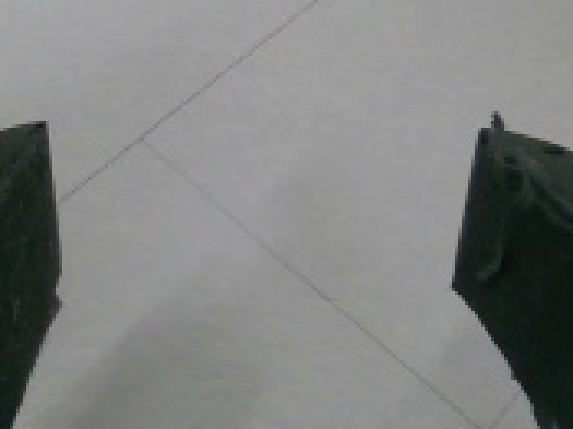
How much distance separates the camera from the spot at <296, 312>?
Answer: 0.139 meters
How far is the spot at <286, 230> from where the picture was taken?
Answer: 0.148 meters
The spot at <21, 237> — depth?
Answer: 0.093 meters
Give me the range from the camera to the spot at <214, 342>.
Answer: 0.134 meters
